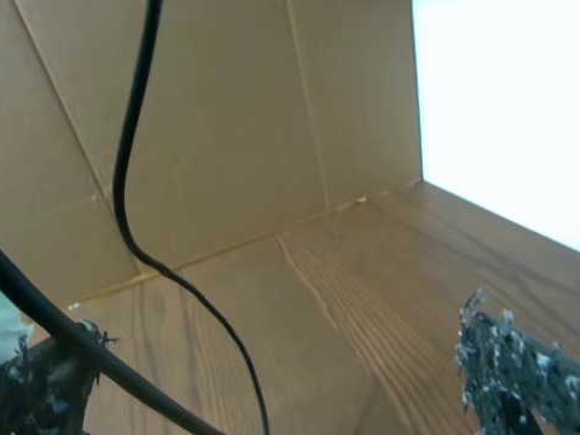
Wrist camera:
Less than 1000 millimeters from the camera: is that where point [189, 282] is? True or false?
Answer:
true
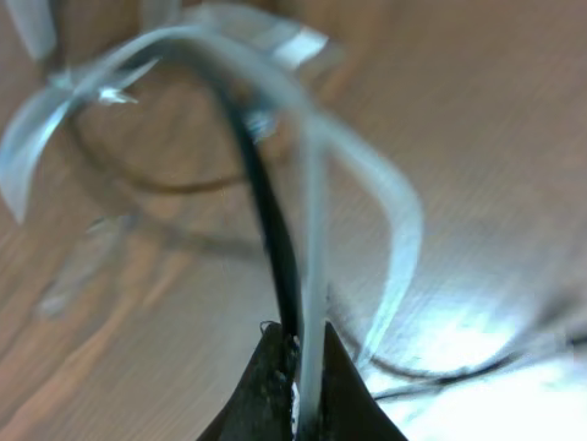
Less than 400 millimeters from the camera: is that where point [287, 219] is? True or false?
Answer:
true
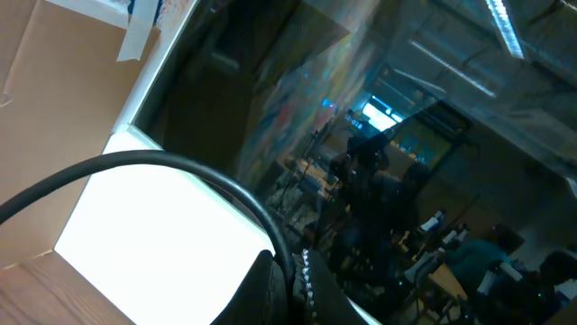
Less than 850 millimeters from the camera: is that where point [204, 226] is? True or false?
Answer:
true
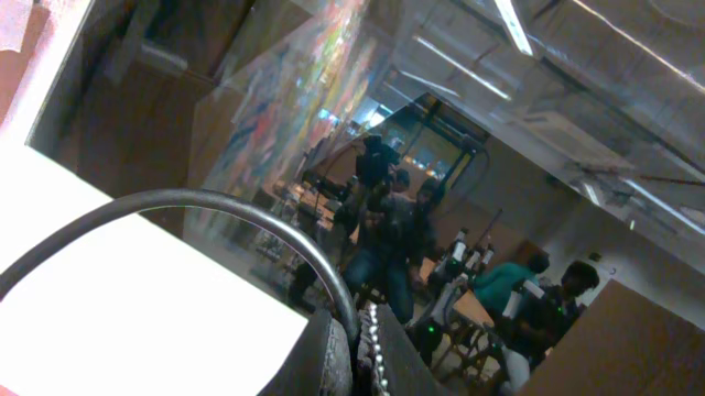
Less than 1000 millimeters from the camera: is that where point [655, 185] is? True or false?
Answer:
false
